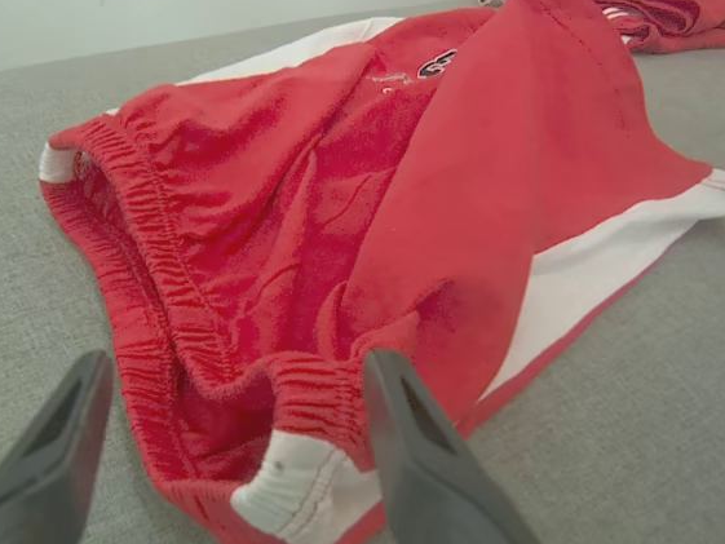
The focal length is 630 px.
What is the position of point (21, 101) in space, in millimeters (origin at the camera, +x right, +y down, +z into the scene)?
(-187, -97, 330)

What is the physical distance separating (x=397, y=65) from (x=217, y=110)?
160mm

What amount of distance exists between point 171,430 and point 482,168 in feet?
0.47

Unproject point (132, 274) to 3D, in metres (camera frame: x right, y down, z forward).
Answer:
(-0.079, 0.000, 0.209)

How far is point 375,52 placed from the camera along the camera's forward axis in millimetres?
384

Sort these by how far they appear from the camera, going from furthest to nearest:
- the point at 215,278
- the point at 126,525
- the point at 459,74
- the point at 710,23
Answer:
the point at 710,23 > the point at 459,74 > the point at 215,278 > the point at 126,525

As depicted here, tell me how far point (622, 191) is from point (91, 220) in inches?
8.93

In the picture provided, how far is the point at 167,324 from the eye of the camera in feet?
0.63

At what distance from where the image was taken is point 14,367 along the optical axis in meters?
0.18

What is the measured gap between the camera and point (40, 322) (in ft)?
0.65

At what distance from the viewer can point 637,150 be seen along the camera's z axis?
1.077ft

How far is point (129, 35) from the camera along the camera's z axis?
1.993ft

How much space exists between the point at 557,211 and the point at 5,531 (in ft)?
0.84

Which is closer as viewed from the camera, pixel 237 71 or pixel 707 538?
pixel 707 538

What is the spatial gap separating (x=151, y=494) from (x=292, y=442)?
6.2 centimetres

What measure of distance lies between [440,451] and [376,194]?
189 mm

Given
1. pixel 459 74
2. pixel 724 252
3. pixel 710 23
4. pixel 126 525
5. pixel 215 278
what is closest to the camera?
pixel 126 525

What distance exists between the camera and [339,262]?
0.782ft

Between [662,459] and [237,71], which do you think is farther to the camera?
[237,71]

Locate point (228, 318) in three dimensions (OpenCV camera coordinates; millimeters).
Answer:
(-44, 15, 202)

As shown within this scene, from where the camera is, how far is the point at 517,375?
227 mm

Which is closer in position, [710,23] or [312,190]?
[312,190]

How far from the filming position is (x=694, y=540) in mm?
198
